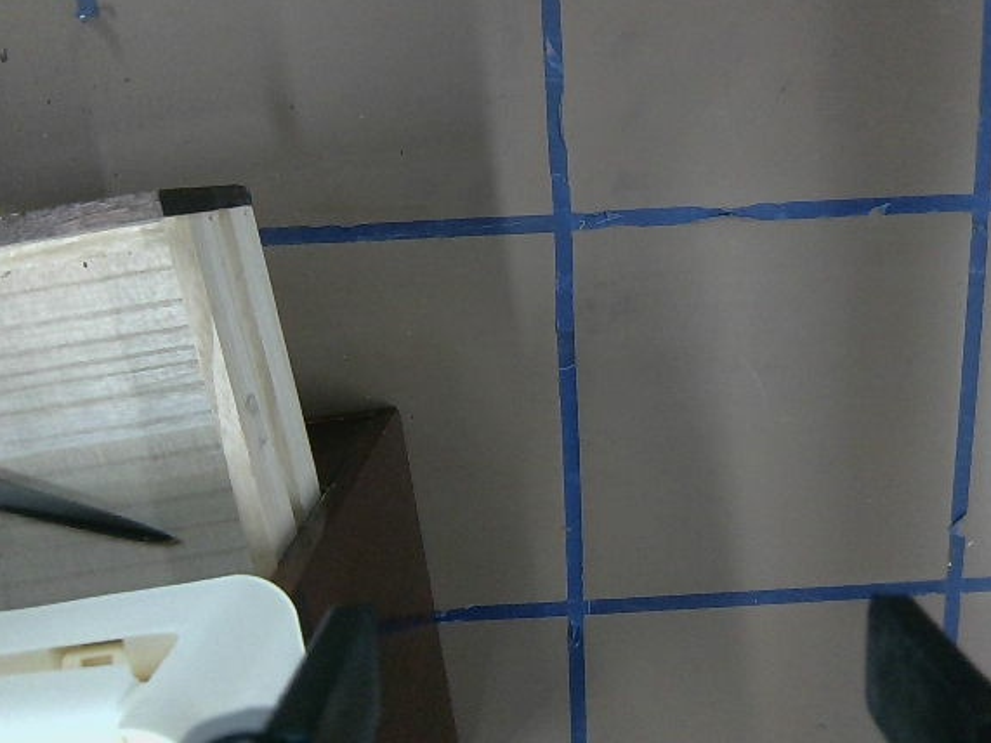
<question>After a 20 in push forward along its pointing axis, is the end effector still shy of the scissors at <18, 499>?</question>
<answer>no</answer>
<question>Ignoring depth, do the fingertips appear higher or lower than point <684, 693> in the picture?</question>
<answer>higher</answer>
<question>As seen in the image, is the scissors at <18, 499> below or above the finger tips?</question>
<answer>above</answer>
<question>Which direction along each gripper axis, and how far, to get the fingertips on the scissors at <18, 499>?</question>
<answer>25 cm to the left, then 4 cm down, then 18 cm forward</answer>
